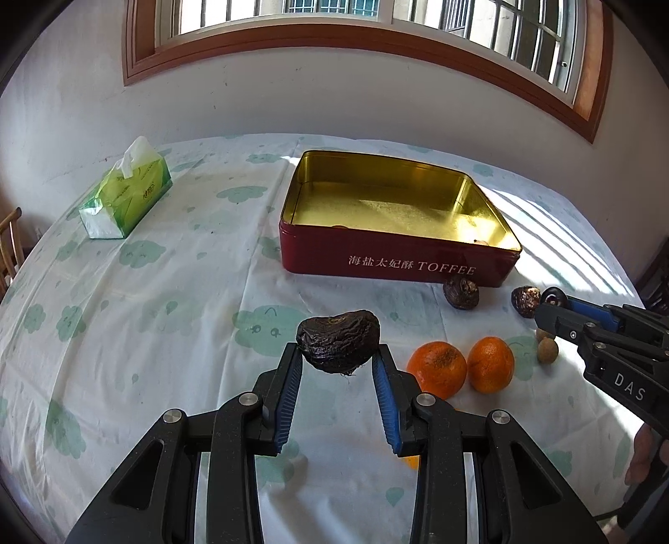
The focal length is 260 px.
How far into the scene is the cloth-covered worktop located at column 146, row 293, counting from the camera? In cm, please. Approximately 19.5 cm.
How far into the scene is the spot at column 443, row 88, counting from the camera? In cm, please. Approximately 47.3 cm.
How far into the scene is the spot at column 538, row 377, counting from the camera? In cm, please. Approximately 16.7 cm.
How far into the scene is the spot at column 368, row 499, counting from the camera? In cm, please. Approximately 11.2 cm.
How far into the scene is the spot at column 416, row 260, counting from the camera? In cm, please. Approximately 21.1 cm.
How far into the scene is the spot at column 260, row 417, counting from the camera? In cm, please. Approximately 7.0 cm.
